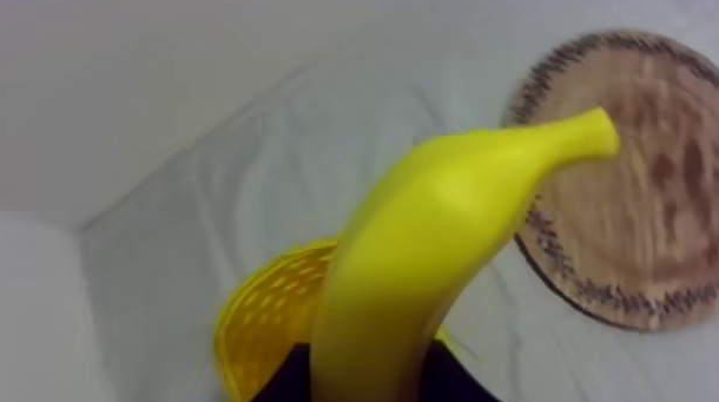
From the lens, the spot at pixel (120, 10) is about 36.7 cm away.
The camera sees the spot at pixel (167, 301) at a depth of 54.5 cm.
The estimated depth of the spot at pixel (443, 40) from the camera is 50.8 cm.
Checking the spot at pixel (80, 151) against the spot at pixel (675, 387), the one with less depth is the spot at pixel (675, 387).
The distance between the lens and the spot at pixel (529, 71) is 46.9 cm.
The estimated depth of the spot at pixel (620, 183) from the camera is 40.8 cm.
